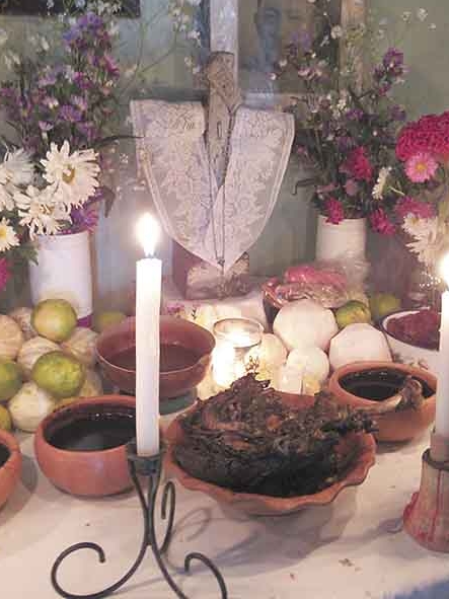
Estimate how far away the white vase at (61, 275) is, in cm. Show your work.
Edges: (79, 232), (79, 320)
Real size: about 14.2 cm
Size in pixels = 320 - 232 = 88 px
Focal length: about 670 px
Depth = focal length * real size / size in pixels = 670 * 14.2 / 88 = 108.1 cm
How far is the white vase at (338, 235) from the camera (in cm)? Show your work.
Edges: (316, 237), (366, 237)
Real size: about 9.7 cm
Size in pixels = 366 - 316 = 50 px
Depth = focal length * real size / size in pixels = 670 * 9.7 / 50 = 130.0 cm
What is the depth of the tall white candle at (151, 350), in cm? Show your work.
Edges: (149, 212), (148, 457)
Real size: about 21.9 cm
Size in pixels = sqrt((149 - 148)^2 + (457 - 212)^2) = 245 px
Depth = focal length * real size / size in pixels = 670 * 21.9 / 245 = 59.9 cm
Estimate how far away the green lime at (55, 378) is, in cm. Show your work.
Edges: (38, 358), (80, 390)
Real size: about 7.2 cm
Size in pixels = sqrt((80 - 38)^2 + (390 - 358)^2) = 53 px
Depth = focal length * real size / size in pixels = 670 * 7.2 / 53 = 91.0 cm
